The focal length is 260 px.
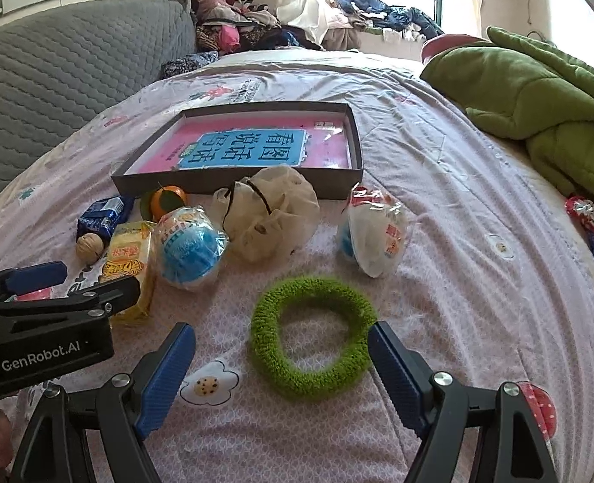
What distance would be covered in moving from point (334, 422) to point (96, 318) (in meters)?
0.124

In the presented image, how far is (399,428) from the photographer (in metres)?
0.109

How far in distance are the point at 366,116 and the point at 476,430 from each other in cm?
46.6

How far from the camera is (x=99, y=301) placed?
0.315 ft

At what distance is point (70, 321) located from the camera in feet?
0.216

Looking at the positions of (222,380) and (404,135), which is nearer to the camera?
(222,380)

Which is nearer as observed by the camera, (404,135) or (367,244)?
(367,244)

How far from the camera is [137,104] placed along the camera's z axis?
1.911 feet

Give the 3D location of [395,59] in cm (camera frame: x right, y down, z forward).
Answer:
(57.1, -104.4, 116.5)

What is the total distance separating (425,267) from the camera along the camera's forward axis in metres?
0.184

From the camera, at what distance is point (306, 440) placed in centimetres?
10.8

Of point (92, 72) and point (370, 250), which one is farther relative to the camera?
point (92, 72)

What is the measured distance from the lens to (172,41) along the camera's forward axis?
103.6 centimetres

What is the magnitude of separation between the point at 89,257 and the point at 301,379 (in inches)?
8.82

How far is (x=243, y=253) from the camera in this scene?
0.597 feet

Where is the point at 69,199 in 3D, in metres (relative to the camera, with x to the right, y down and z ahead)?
(-0.330, -0.067, 0.276)

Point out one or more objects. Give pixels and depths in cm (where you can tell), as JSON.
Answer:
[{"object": "green blanket", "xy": [543, 96]}, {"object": "red-and-blue bagged ball", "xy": [189, 247], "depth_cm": 14.2}, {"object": "yellow snack pack", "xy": [131, 255], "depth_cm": 16.7}, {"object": "grey quilted headboard", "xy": [49, 71]}, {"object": "cream drawstring pouch", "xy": [272, 212], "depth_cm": 18.8}, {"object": "green fuzzy ring", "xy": [311, 337]}]

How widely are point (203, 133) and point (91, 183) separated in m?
0.199
